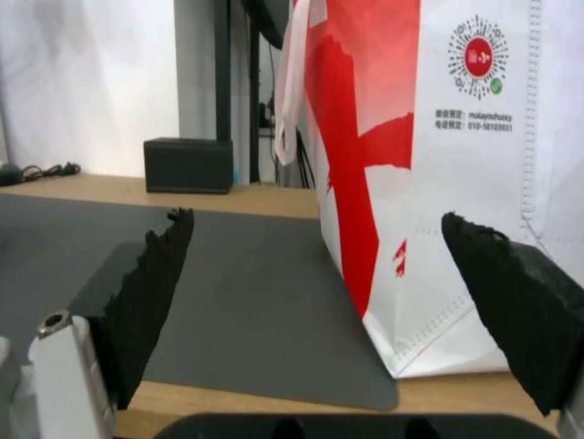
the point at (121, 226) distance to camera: 0.550 m
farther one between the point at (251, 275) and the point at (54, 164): The point at (54, 164)
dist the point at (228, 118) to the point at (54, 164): 0.539 m
